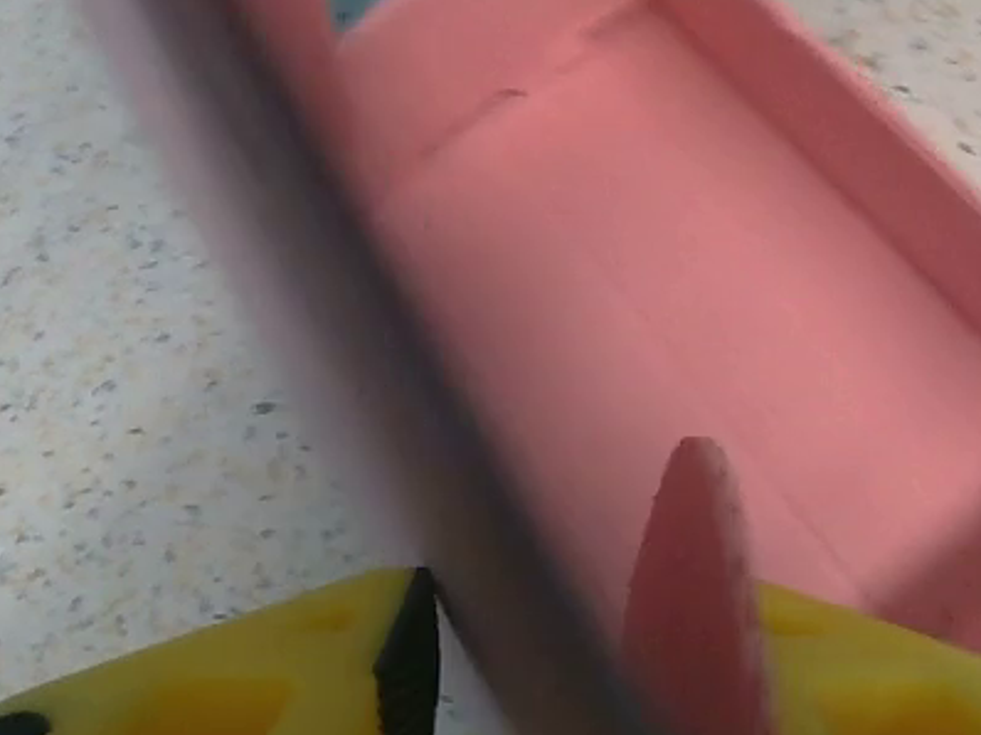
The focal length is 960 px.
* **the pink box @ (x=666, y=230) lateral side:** right
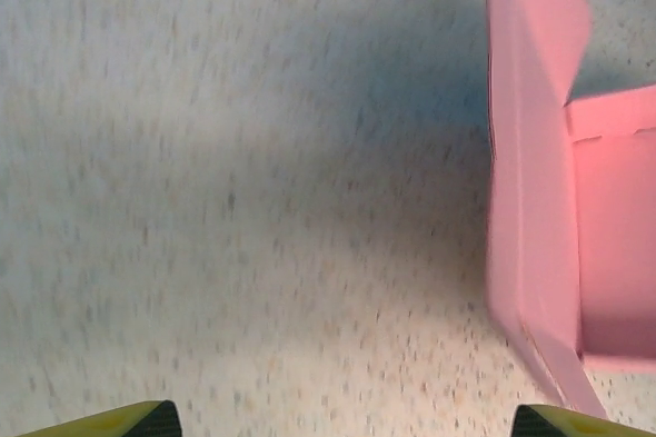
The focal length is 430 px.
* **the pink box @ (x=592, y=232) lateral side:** right
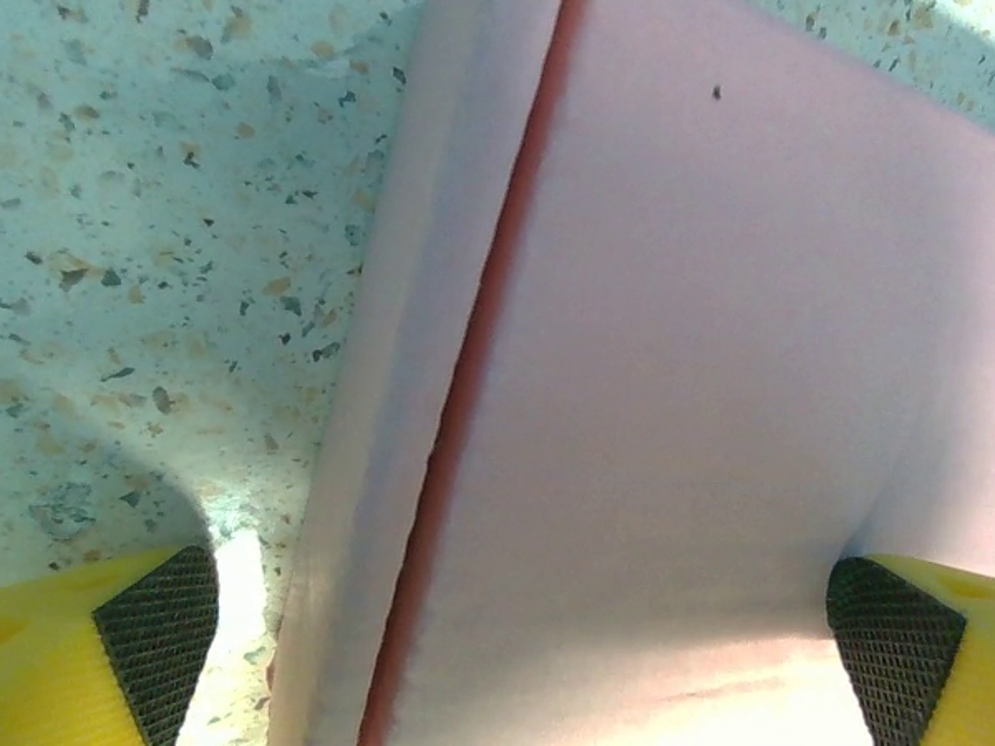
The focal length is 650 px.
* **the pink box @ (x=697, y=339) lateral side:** right
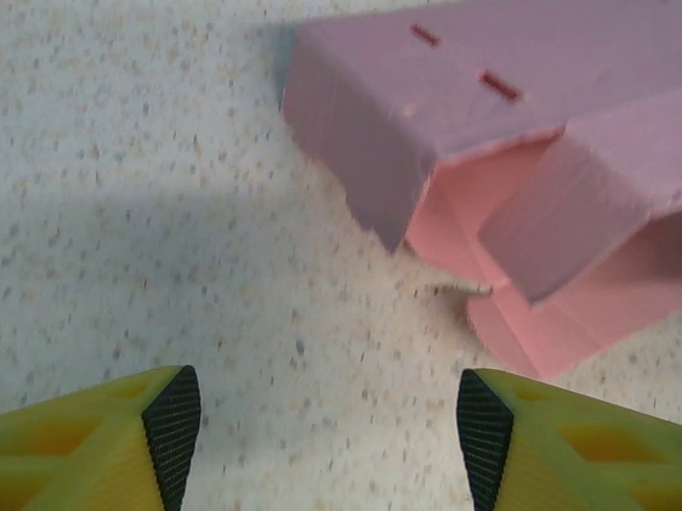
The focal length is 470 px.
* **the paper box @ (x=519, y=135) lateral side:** right
